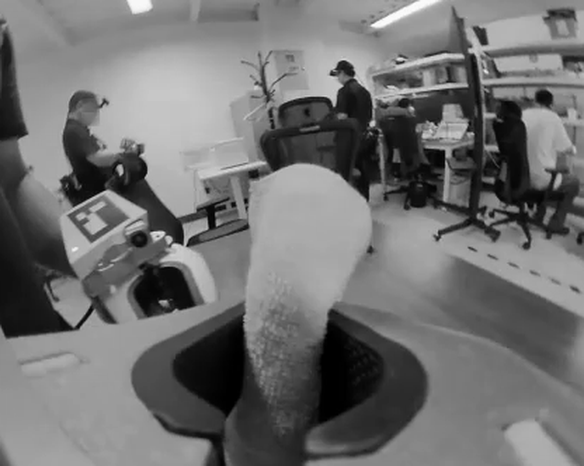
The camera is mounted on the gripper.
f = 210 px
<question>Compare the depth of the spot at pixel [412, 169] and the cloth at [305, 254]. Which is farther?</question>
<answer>spot at pixel [412, 169]</answer>
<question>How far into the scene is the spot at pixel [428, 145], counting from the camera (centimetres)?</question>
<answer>188</answer>
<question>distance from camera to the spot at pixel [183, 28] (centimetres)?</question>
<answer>175</answer>
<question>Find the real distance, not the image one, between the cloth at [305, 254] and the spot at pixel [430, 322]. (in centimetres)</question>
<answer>36</answer>
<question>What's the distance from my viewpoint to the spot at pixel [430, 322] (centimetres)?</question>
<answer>32</answer>
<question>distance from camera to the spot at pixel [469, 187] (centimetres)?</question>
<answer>216</answer>
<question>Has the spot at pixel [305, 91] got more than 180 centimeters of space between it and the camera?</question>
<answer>Yes.</answer>
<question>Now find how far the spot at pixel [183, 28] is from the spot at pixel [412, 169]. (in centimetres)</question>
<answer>336</answer>
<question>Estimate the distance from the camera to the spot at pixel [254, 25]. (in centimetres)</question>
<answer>208</answer>
